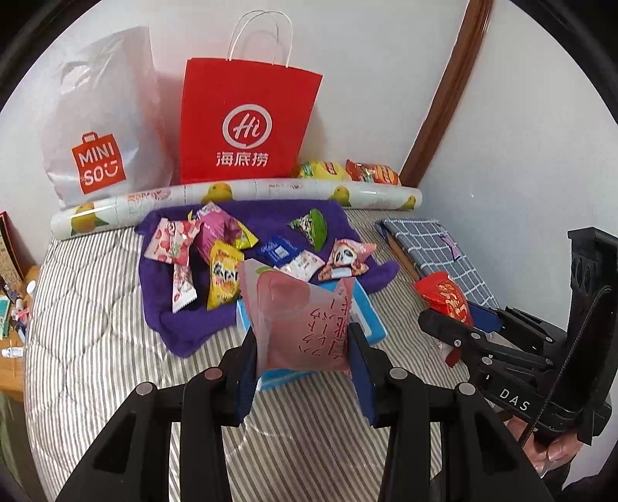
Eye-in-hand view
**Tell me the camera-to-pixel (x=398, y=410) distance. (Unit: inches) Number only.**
2.5

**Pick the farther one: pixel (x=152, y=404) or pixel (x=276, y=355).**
pixel (x=276, y=355)

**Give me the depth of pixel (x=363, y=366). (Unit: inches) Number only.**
3.5

